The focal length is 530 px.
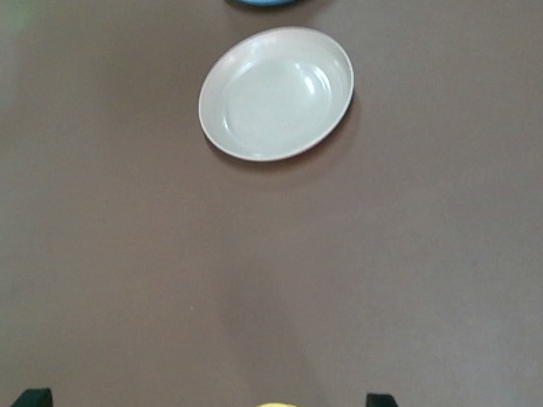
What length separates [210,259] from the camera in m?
0.61

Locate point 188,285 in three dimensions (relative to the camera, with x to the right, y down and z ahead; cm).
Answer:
(-9.5, 9.4, 60.1)

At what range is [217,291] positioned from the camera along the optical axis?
588mm

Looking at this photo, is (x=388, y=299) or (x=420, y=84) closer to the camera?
(x=388, y=299)

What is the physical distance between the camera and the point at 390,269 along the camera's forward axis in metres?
0.55

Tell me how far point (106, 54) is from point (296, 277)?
0.50 meters

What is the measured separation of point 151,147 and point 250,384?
34.5 cm

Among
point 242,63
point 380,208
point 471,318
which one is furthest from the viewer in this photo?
point 242,63

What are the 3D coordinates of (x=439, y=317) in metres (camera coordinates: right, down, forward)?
(0.161, 0.109, 0.513)

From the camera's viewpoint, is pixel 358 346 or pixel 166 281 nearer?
pixel 358 346

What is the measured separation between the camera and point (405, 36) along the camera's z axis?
68.0cm

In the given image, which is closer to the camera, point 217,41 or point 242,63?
point 242,63

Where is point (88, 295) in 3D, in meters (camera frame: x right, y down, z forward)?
(-0.222, 0.112, 0.633)

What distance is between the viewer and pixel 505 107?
597mm

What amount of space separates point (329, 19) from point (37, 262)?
19.94 inches

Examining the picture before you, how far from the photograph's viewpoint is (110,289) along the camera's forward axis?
2.057 ft

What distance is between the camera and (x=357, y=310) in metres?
0.54

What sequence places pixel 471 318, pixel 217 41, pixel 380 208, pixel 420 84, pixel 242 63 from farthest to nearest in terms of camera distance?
pixel 217 41 → pixel 242 63 → pixel 420 84 → pixel 380 208 → pixel 471 318

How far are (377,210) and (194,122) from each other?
279mm

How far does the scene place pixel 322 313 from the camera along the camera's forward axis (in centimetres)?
54.5

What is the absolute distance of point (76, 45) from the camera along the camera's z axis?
2.804 feet

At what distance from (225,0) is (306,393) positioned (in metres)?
0.58

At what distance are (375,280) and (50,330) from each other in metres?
0.39
